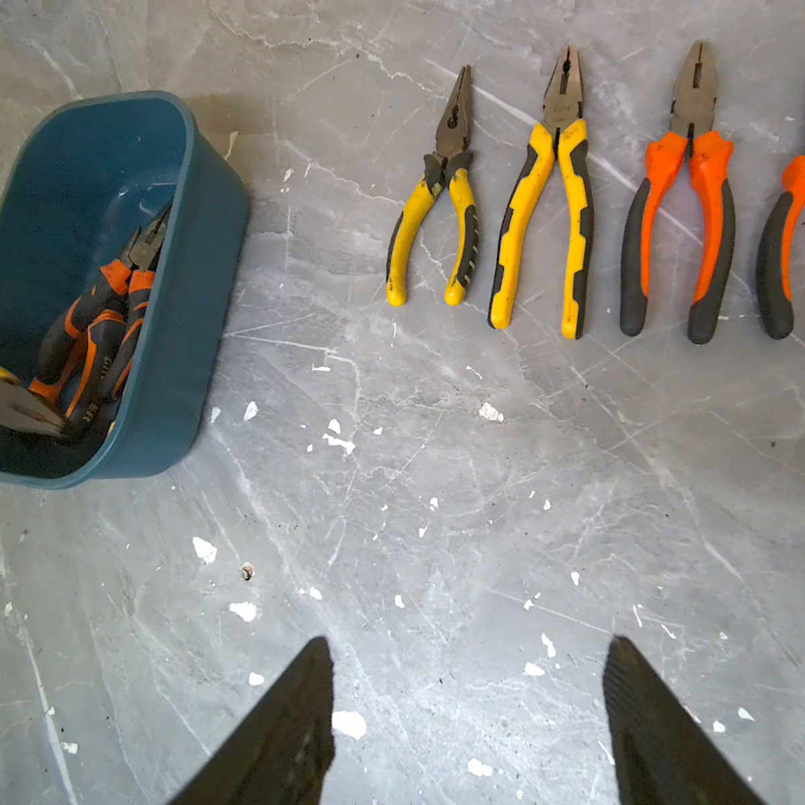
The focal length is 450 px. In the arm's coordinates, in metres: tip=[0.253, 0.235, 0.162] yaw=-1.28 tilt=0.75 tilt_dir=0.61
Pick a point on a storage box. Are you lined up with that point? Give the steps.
Storage box: pixel (200, 312)
Spot straight below the gripper: (542, 579)
Gap right in the image: about -0.212 m
Gap up in the image: about 0.149 m
Image right, in the arm's axes = (cos(yaw), sin(yaw)) = (cos(-1.28), sin(-1.28)) = (0.287, -0.958)
Image up, in the arm's axes = (-sin(yaw), cos(yaw)) = (0.958, 0.287)
Move = gap right * image right + gap up * image up = -0.212 * (0.287, -0.958) + 0.149 * (0.958, 0.287) = (0.082, 0.246) m
New position = tip + move = (0.253, 0.235) + (0.082, 0.246) = (0.335, 0.481) m
Length of the move = sqrt(0.082^2 + 0.246^2) = 0.259 m
Lined up (within 0.02 m)? 0.259 >= 0.02, so no
